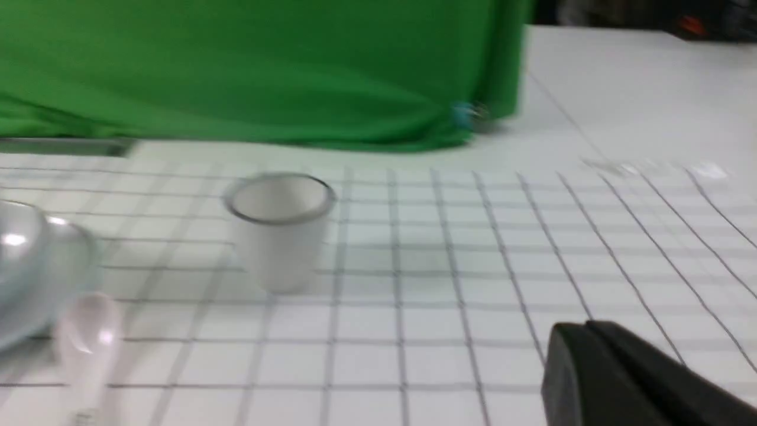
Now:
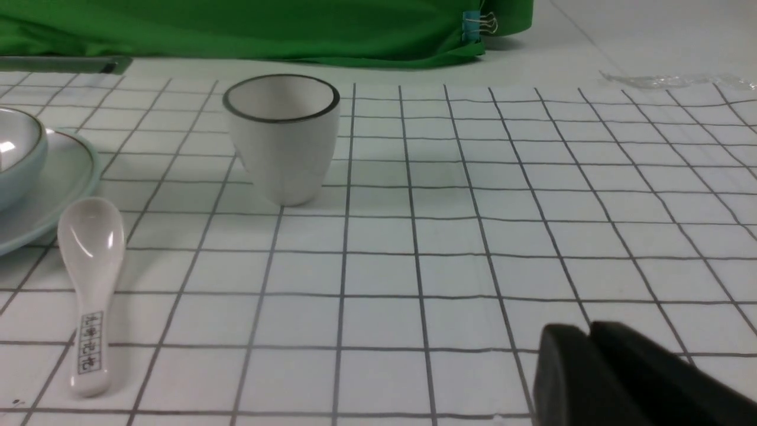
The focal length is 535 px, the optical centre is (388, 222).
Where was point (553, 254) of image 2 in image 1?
[531, 342]
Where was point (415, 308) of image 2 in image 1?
[397, 401]
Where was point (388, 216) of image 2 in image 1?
[375, 304]
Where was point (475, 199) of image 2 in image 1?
[458, 284]
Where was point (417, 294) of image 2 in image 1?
[400, 386]
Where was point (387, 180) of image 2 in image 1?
[375, 266]
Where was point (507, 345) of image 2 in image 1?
out of view
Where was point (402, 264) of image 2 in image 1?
[386, 353]
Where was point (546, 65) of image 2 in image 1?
[528, 148]
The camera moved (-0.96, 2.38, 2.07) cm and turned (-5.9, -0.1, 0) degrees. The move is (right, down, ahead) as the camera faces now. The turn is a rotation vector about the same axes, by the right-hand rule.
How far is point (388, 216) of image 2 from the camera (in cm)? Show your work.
Match in image 1: (375, 304)
Lens distortion: small
Without the rotation = (375, 304) rotated by (5.9, 0.1, 0) degrees = (376, 248)
Disparity in y = 248 - 216 = 32 px
Pixels from centre = 248 - 222 = 26 px
Depth = (focal length · move down - pixels from centre · move ahead) / disparity = (535 · 2.38 - 26 · 2.07) / 32 = (1273.3 - 53.82) / 32 = 1219.48 / 32 = 38.1 cm
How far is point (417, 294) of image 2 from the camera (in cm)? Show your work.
Match in image 1: (400, 386)
Lens distortion: small
Without the rotation = (400, 386) rotated by (5.9, 0.1, 0) degrees = (401, 327)
Disparity in y = 327 - 294 = 33 px
Pixels from centre = 327 - 222 = 105 px
Depth = (focal length · move down - pixels from centre · move ahead) / disparity = (535 · 2.38 - 105 · 2.07) / 33 = (1273.3 - 217.35) / 33 = 1055.95 / 33 = 32.0 cm
